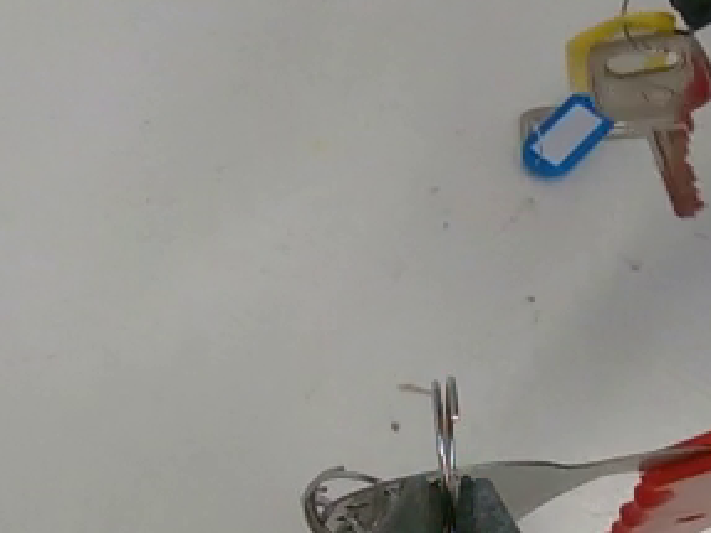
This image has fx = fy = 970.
- The surface at [63, 97] to the surface at [439, 325], how far? Use m.
- about 0.204 m
- The surface at [486, 132] to the surface at [578, 216], how far? Use m.
- about 0.054 m
- The surface at [655, 264] to the surface at [226, 145], how far? Use m.
- about 0.187 m
